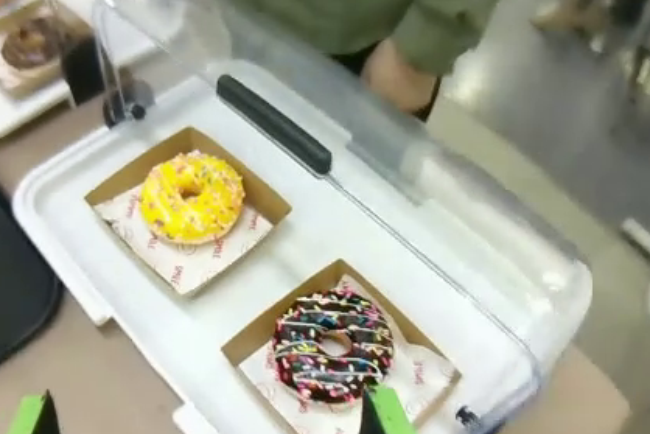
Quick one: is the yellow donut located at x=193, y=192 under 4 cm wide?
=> No
